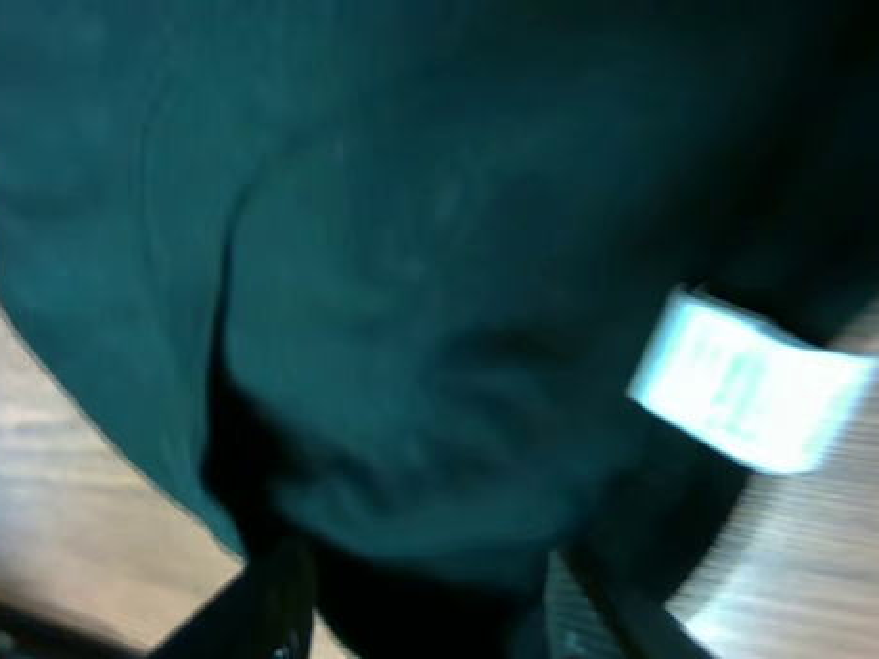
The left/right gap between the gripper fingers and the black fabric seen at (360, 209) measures 2 centimetres left.
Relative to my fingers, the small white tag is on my right.
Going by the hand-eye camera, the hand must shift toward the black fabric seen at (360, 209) up.
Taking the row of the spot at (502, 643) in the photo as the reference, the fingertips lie above it.
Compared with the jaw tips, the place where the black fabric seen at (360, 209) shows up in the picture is higher.
